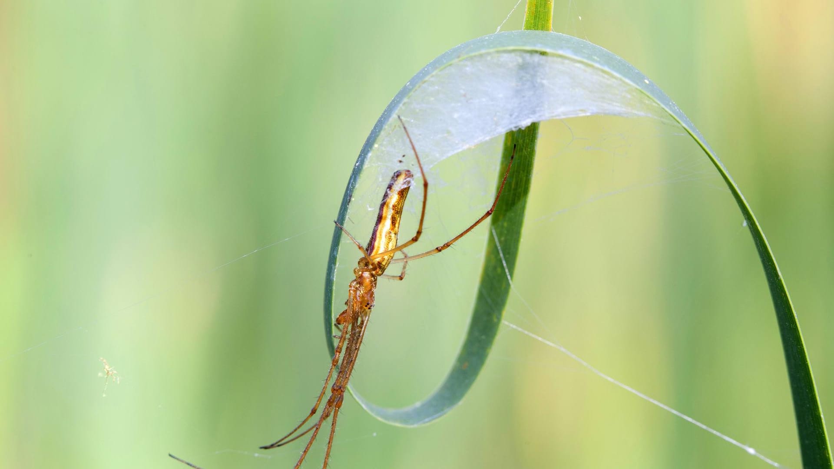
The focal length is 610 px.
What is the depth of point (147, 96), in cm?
5.5
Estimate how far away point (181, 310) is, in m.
0.056
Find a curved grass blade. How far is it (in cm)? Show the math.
Pixel: (516, 102)
Edge pixels: (416, 77), (829, 452)
Size in pixels = sqrt((829 - 416)^2 + (452 - 77)^2) = 558 px
Physical size ≈ 3.6 cm
Depth = focal length * physical size / size in pixels = 610 * 3.6 / 558 = 3.9 cm
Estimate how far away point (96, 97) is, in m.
0.053
